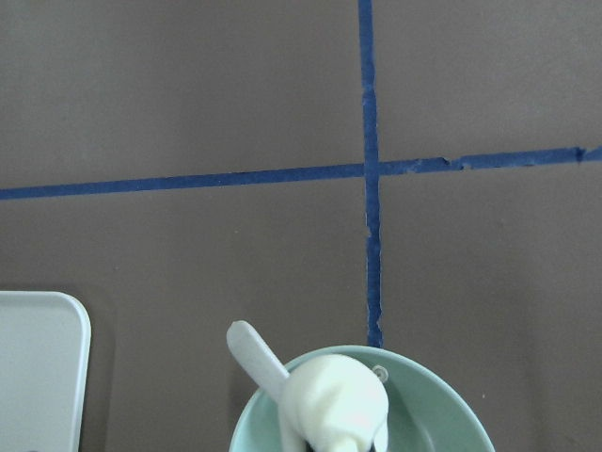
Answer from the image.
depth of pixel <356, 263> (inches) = 11.5
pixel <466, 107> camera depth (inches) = 11.6
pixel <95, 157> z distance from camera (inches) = 14.4
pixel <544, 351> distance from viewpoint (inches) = 10.0
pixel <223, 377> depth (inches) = 11.8
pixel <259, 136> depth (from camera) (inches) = 13.0
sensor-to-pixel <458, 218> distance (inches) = 11.1
